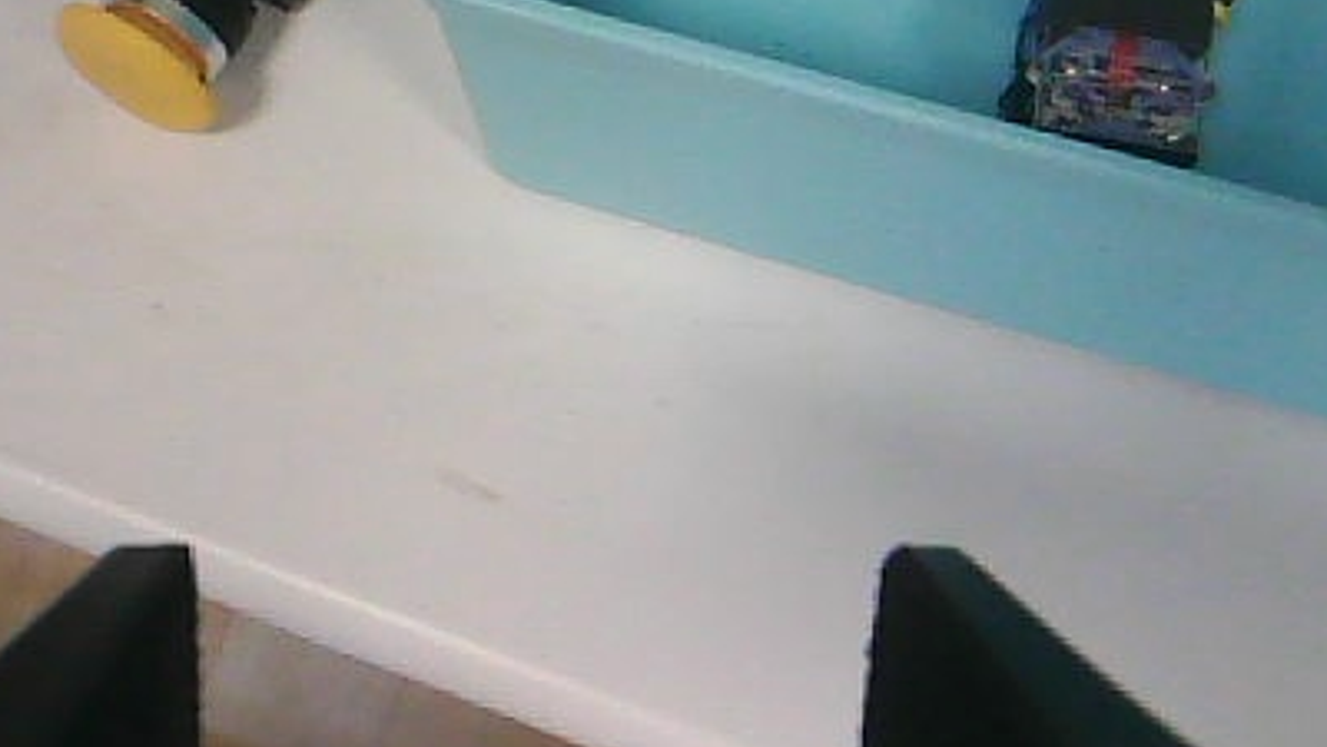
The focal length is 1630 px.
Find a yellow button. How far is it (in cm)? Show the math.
Location: (131, 58)
Edge pixels: (64, 7), (218, 117)
Apparent span = sqrt((218 - 64)**2 + (117 - 7)**2) = 189 px
Physical span ~ 3.8 cm
Distance = focal length * physical span / apparent span = 1630 * 3.8 / 189 = 32.8 cm
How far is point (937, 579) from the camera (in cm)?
10.5
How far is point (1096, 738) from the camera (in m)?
0.087
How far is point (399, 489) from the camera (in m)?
0.339
